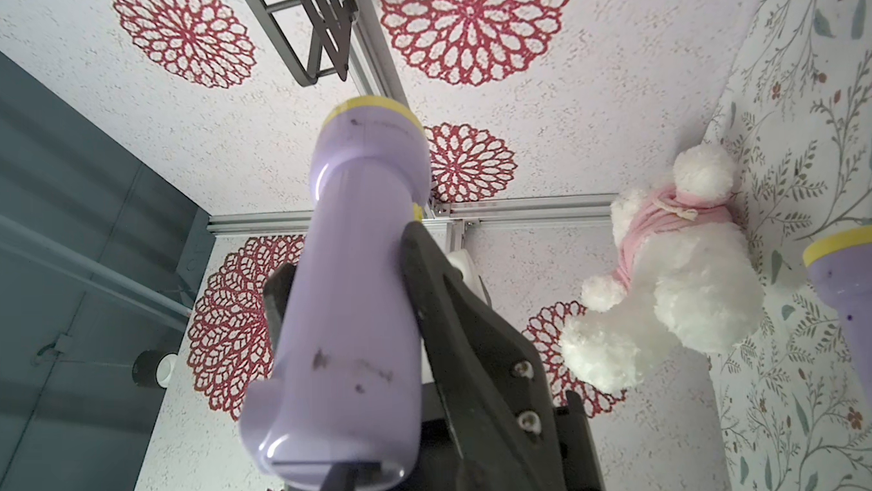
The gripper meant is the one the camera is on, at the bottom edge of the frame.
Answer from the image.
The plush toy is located 33.4cm from the end effector's fingertips.
